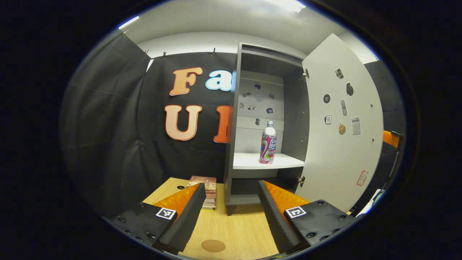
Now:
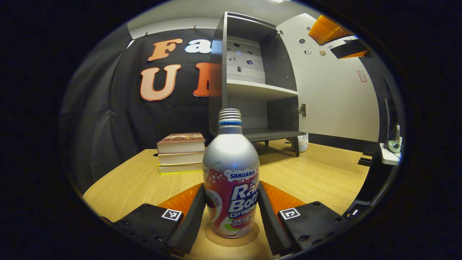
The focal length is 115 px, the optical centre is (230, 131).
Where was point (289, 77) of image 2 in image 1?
[303, 142]
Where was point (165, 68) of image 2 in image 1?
[187, 108]
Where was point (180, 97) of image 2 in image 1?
[202, 140]
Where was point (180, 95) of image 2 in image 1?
[202, 138]
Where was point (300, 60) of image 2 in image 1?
[317, 129]
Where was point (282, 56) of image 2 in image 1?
[303, 112]
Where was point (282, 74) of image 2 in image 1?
[298, 136]
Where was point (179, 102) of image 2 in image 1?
[201, 145]
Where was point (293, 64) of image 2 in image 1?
[310, 130]
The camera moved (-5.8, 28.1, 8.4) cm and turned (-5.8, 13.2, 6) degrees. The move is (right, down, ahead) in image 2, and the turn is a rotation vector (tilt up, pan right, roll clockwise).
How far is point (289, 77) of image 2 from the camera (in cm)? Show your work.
Same point in image 1: (303, 142)
Lens distortion: too large to triangulate
Estimated depth: about 46.0 cm
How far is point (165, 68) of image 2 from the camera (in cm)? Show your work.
Same point in image 1: (187, 108)
Lens distortion: too large to triangulate
Estimated depth: about 61.3 cm
